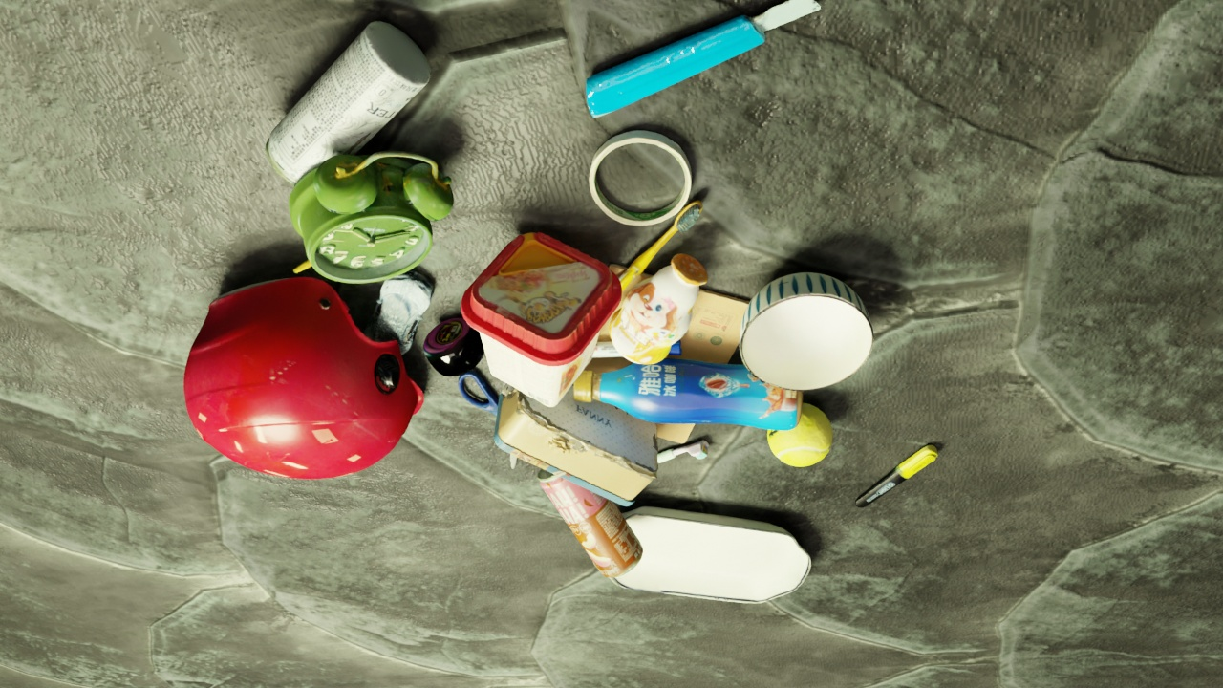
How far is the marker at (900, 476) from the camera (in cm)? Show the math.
Edges: (856, 505), (937, 447)
Physical size across the view ≈ 11.1 cm
Size in the image = √((937 − 856)² + (505 − 447)²) = 100 px
Focal length ≈ 880 px
Depth = focal length × physical size / size in the image = 880 × 11.1 / 100 = 97.7 cm
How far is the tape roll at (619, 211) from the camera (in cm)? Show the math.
Edges: (587, 177), (692, 177)
Physical size across the view ≈ 8.8 cm
Size in the image = 692 − 587 = 105 px
Depth = focal length × physical size / size in the image = 880 × 8.8 / 105 = 73.8 cm
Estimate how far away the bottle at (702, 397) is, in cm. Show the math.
Edges: (574, 387), (802, 400)
Physical size across the view ≈ 22.3 cm
Size in the image = √((802 − 574)² + (400 − 387)²) = 228 px
Depth = focal length × physical size / size in the image = 880 × 22.3 / 228 = 86.1 cm
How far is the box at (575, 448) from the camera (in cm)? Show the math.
Edges: (500, 403), (657, 473)
Physical size across the view ≈ 17.6 cm
Size in the image = √((657 − 500)² + (473 − 403)²) = 172 px
Depth = focal length × physical size / size in the image = 880 × 17.6 / 172 = 90.0 cm
